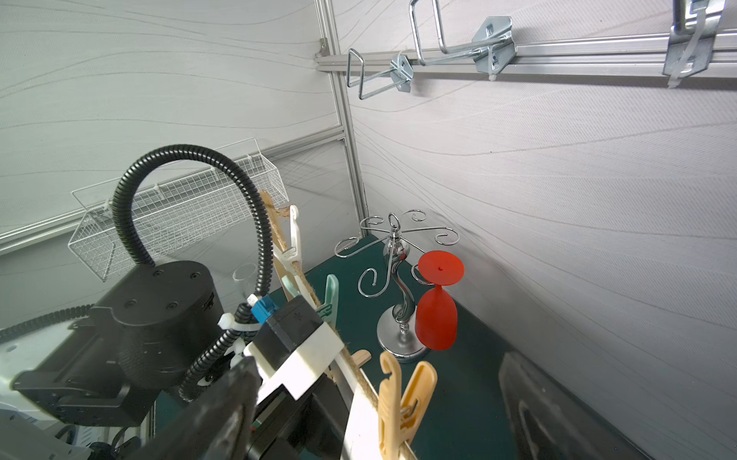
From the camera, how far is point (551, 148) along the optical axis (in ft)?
1.263

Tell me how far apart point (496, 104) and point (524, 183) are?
131 millimetres

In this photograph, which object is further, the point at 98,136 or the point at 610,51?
the point at 98,136

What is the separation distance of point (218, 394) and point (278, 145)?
714 millimetres

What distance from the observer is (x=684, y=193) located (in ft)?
0.964

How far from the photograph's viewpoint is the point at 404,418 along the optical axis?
14.7cm

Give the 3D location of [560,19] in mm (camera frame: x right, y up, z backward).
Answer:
(224, 235, -317)

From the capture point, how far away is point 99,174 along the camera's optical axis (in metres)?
0.529

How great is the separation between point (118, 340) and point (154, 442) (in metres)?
0.163

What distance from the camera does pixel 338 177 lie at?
86.7 cm

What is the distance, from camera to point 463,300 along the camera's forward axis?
707 millimetres

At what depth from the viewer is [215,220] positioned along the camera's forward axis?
662mm

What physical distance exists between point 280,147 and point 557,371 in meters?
0.825

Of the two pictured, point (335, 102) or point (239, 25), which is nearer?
point (239, 25)

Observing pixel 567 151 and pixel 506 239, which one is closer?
pixel 567 151

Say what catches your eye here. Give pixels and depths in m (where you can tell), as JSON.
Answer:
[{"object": "red glass", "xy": [436, 310]}, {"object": "white peg", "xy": [294, 235]}, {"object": "green peg", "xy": [330, 294]}, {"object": "yellow peg", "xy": [402, 402], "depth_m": 0.151}]

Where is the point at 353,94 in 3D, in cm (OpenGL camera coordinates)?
(-6.7, 34.1, -72.8)

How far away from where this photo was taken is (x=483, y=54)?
0.351 meters
